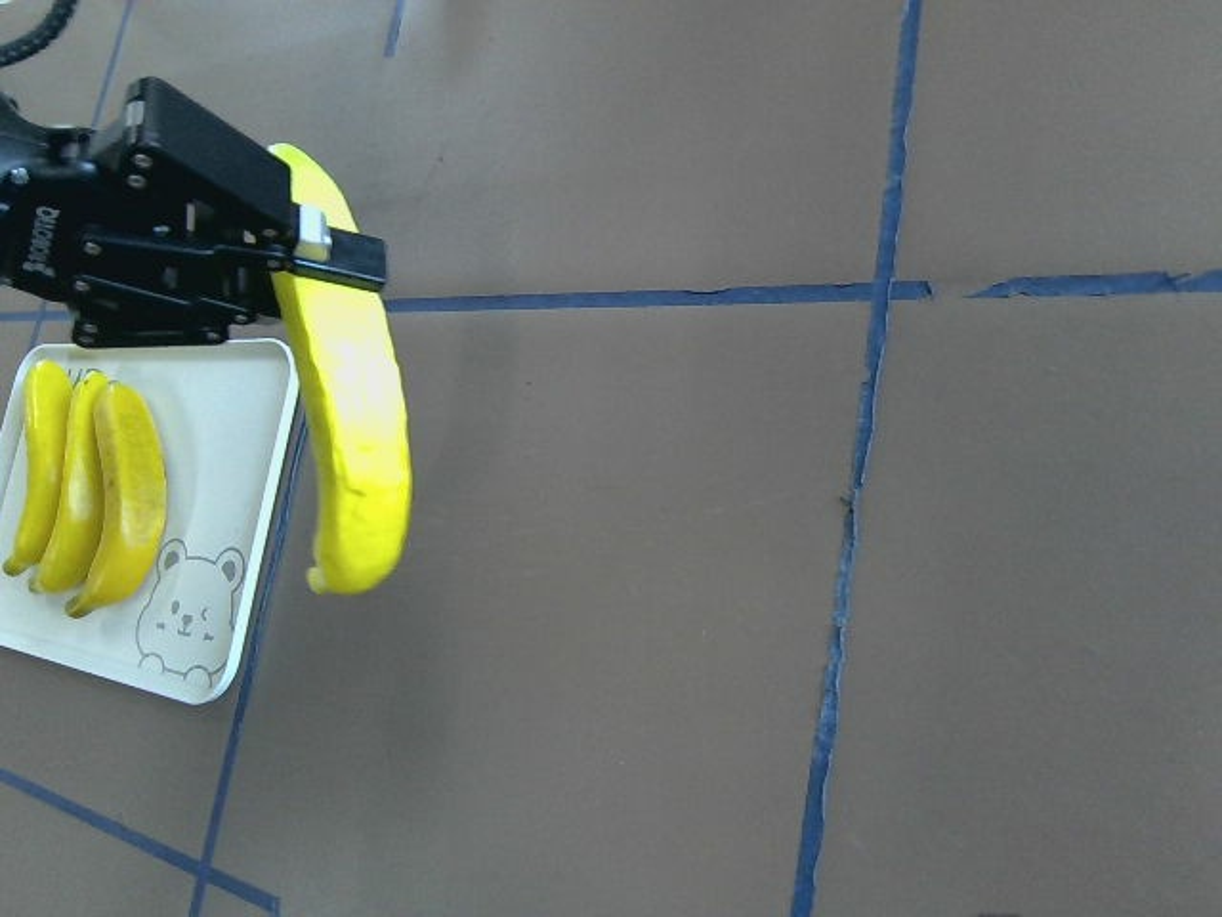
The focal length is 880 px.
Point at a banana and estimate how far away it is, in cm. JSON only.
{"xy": [48, 386], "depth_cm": 76.6}
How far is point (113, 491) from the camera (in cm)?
66.9
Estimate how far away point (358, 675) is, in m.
0.56
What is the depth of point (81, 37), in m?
0.94
